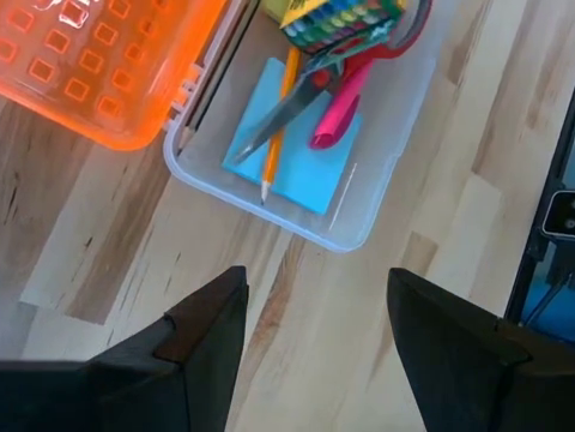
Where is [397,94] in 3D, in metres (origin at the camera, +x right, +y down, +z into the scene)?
(0.083, -0.092, 0.292)

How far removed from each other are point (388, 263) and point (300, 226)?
0.274 feet

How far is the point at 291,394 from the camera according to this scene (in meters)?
0.27

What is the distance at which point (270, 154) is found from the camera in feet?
0.79

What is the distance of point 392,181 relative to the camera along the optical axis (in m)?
0.29

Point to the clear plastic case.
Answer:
(389, 132)

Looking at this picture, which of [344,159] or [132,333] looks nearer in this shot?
[132,333]

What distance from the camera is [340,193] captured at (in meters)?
0.27

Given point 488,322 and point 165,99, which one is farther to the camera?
point 165,99

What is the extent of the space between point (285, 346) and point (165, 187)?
0.13 meters

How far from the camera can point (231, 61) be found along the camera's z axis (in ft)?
0.79

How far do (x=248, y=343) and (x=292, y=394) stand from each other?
5.2 centimetres

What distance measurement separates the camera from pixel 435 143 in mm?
312

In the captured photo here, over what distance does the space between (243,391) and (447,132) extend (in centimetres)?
25.2

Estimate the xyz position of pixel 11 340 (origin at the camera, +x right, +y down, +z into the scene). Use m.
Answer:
(-0.147, 0.066, 0.205)

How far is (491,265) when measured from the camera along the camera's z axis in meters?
0.34

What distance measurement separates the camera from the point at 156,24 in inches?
8.78

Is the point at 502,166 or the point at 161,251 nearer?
the point at 161,251
